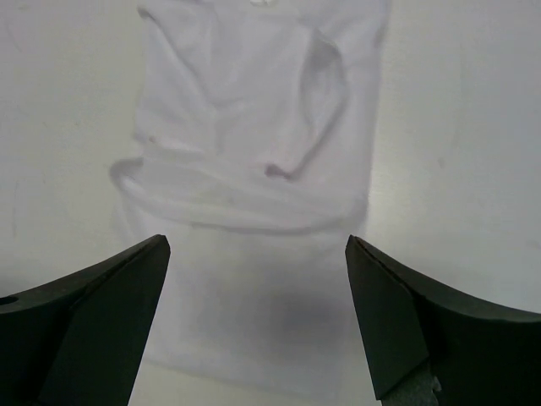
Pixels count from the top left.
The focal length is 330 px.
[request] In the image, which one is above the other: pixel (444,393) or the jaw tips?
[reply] the jaw tips
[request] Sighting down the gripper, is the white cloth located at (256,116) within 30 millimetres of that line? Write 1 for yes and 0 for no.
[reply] 0
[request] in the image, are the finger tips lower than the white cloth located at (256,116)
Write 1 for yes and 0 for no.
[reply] 1
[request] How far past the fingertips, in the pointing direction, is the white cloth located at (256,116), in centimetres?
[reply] 17.6 centimetres
